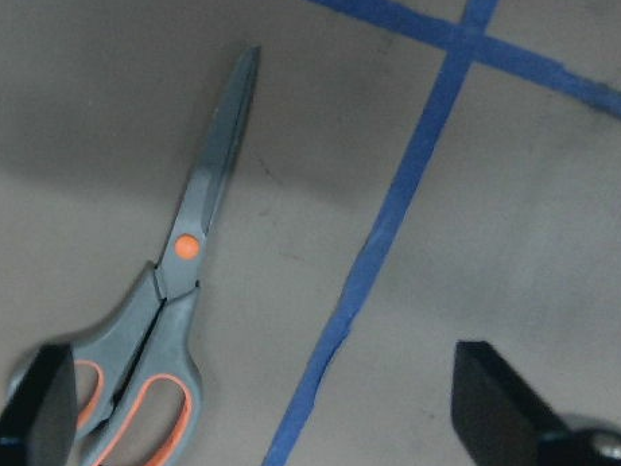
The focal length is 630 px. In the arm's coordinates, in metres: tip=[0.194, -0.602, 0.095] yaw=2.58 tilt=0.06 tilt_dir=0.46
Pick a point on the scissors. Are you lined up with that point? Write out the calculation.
Scissors: pixel (136, 352)
Spot straight below the gripper: (259, 236)
Offset right in the picture ≈ -0.051 m
Offset up in the picture ≈ -0.048 m
Picture right, in the arm's axes = (cos(yaw), sin(yaw)) = (cos(2.58), sin(2.58)) = (-0.846, 0.533)
Picture up, in the arm's axes = (-sin(yaw), cos(yaw)) = (-0.533, -0.846)
Move = offset right · picture right + offset up · picture up = -0.051 · (-0.846, 0.533) + (-0.048) · (-0.533, -0.846) = (0.069, 0.013) m
Goal = tip + move = (0.194, -0.602) + (0.069, 0.013) = (0.263, -0.589) m
Length of the move = √(0.069² + 0.013²) = 0.070 m
Lined up (within 0.02 m)? 0.070 ≥ 0.02, so no
